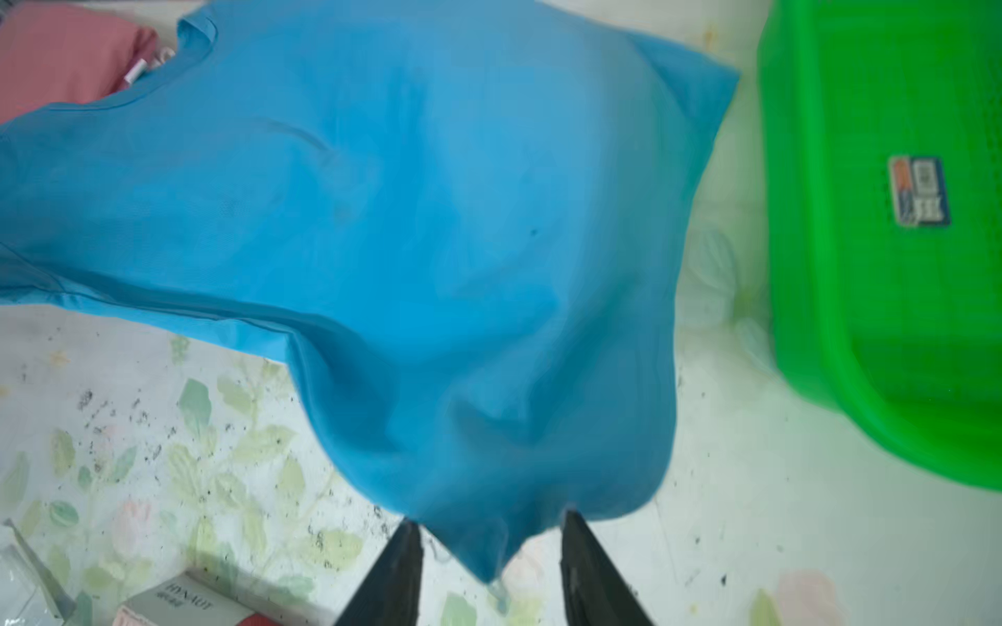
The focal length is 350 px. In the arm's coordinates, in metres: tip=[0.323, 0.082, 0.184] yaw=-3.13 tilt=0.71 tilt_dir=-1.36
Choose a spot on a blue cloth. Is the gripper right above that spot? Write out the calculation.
Blue cloth: at (384, 194)
Where the gripper would land: (526, 456)
Error right in the picture ≈ -0.108 m
Error up in the picture ≈ 0.195 m
Picture right, in the arm's axes = (cos(yaw), sin(yaw)) = (cos(-3.13), sin(-3.13)) = (-1.000, -0.012)
Picture up, in the arm's axes = (-sin(yaw), cos(yaw)) = (0.012, -1.000)
Move = error right * picture right + error up * picture up = -0.108 * (-1.000, -0.012) + 0.195 * (0.012, -1.000) = (0.110, -0.194) m
New position = tip + move = (0.323, 0.082) + (0.110, -0.194) = (0.433, -0.112) m
Distance to move = sqrt(0.110^2 + (-0.194)^2) = 0.223 m
Lined up (within 0.02 m)? 0.223 >= 0.02, so no
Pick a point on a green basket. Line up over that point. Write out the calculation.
Green basket: at (882, 74)
Where the gripper would land: (526, 456)
Error right in the picture ≈ 0.290 m
Error up in the picture ≈ 0.274 m
Picture right, in the arm's axes = (cos(yaw), sin(yaw)) = (cos(-3.13), sin(-3.13)) = (-1.000, -0.012)
Picture up, in the arm's axes = (-sin(yaw), cos(yaw)) = (0.012, -1.000)
Move = error right * picture right + error up * picture up = 0.290 * (-1.000, -0.012) + 0.274 * (0.012, -1.000) = (-0.287, -0.277) m
New position = tip + move = (0.323, 0.082) + (-0.287, -0.277) = (0.036, -0.195) m
Distance to move = sqrt((-0.287)^2 + (-0.277)^2) = 0.399 m
Already lined up (within 0.02 m)? 0.399 >= 0.02, so no
